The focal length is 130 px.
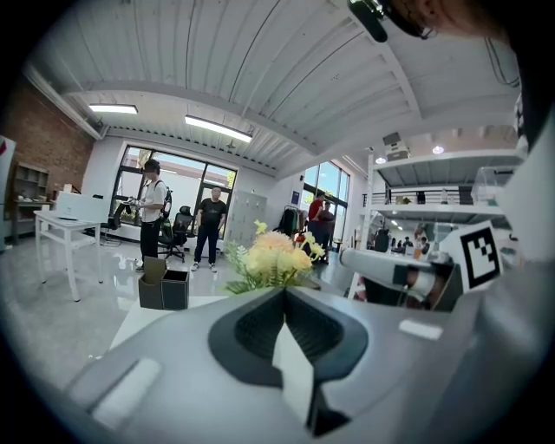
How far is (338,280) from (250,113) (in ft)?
10.547

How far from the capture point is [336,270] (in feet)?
8.819

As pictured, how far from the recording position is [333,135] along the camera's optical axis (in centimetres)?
200.7

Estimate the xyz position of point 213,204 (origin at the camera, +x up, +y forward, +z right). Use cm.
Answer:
(33.0, 219.4, -121.0)

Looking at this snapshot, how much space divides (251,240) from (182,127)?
3.197 metres

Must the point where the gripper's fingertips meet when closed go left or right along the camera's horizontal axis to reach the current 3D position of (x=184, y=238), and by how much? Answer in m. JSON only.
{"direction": "left", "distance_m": 2.010}

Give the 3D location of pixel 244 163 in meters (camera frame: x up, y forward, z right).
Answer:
(1.687, 3.469, -1.048)

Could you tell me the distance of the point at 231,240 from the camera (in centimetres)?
309.2

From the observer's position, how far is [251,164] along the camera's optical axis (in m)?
3.585

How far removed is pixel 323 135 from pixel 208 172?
3117 millimetres

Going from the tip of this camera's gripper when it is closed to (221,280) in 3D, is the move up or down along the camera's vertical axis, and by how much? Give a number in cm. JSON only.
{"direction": "down", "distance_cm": 93.7}

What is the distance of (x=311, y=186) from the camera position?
500.1cm

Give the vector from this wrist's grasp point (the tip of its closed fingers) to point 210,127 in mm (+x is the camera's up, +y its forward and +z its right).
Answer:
(1578, 1572, -1143)

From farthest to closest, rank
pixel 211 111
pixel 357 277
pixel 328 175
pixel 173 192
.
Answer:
1. pixel 328 175
2. pixel 173 192
3. pixel 211 111
4. pixel 357 277

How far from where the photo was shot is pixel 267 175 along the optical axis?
396.4cm

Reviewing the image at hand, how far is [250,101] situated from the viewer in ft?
4.401

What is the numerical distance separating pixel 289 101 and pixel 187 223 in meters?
2.961

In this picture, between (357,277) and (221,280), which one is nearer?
(357,277)

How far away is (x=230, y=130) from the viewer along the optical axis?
1756 mm

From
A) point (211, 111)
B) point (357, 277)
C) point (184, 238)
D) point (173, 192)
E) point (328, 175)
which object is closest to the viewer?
point (357, 277)

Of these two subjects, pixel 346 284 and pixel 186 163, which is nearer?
pixel 346 284

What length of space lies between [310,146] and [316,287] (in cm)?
257.7

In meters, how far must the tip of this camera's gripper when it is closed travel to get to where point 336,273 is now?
2.833

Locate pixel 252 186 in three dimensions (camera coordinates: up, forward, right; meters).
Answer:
(1.088, 3.763, -0.836)

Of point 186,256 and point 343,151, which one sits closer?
point 343,151

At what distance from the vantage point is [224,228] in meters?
3.612

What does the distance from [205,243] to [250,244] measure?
1.100 meters
